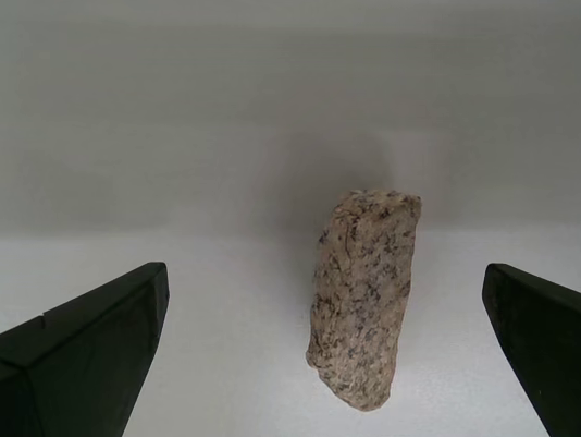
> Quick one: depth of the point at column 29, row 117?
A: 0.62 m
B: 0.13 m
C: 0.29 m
B: 0.13 m
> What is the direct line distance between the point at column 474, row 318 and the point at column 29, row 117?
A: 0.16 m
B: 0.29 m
A: 0.16 m
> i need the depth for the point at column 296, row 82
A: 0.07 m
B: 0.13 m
B: 0.13 m
